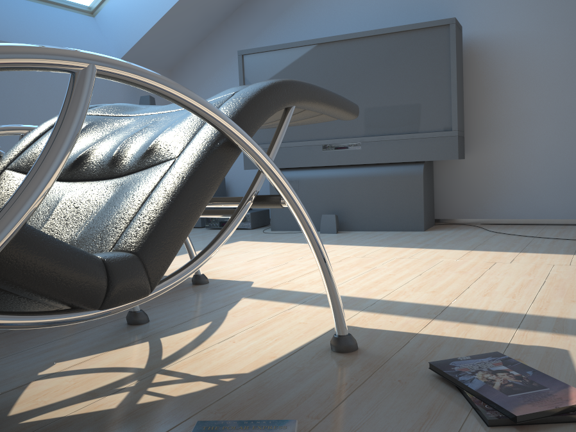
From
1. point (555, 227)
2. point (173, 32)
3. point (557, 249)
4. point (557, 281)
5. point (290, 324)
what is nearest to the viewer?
point (290, 324)

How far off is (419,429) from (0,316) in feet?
2.44

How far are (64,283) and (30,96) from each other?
3.97 m

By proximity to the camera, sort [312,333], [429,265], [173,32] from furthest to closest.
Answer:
[173,32], [429,265], [312,333]

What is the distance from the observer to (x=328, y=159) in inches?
170

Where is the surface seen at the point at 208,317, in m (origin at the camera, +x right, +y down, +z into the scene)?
(-0.27, 0.35, 1.94)

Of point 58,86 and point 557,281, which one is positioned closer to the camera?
point 557,281

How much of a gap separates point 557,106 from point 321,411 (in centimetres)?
351

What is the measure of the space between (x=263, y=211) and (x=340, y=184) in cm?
90

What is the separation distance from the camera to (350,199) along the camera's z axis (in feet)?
13.9

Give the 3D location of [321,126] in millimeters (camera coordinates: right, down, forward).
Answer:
(255, -679, 4323)

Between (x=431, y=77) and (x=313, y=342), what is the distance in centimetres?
284

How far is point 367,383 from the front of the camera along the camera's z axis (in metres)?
1.29

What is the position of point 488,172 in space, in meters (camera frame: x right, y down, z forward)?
(1.48, -0.32, 4.21)

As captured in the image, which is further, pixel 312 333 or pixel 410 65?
pixel 410 65

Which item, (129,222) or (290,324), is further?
(290,324)

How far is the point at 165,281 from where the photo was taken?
1012mm

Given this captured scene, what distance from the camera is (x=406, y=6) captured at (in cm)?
440

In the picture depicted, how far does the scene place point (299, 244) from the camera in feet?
12.0

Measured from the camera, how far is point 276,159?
14.7 feet

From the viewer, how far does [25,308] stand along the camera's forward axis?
901mm

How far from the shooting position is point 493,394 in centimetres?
113

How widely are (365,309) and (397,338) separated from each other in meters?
0.34
